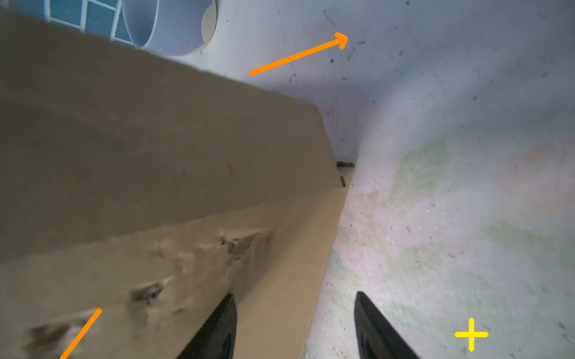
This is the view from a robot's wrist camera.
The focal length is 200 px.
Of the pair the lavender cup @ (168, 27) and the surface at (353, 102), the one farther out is the lavender cup @ (168, 27).
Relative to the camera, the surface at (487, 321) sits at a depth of 0.14 m.
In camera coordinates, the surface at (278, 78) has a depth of 0.22 m.
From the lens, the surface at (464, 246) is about 0.14 m away.
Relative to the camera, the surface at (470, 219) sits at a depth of 0.14 m.
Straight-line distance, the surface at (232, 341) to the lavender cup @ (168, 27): 0.29 m.
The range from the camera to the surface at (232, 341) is 0.09 m.
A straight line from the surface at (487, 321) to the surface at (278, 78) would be 0.26 m long.
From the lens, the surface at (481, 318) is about 0.14 m away.
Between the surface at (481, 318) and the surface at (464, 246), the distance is 0.05 m.
